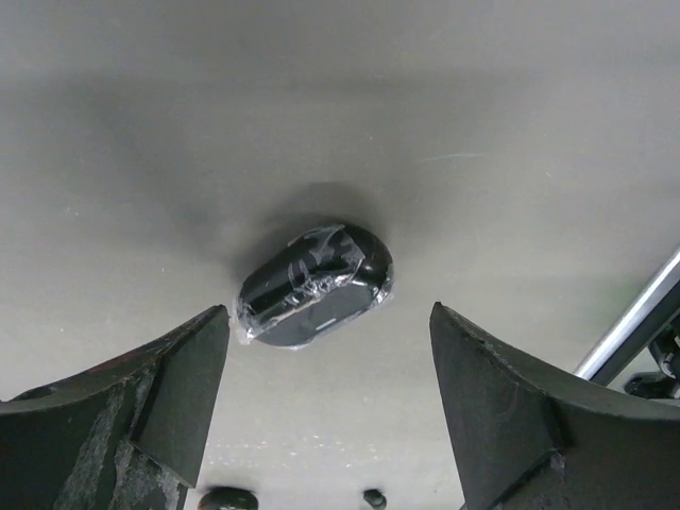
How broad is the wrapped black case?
1.4 inches

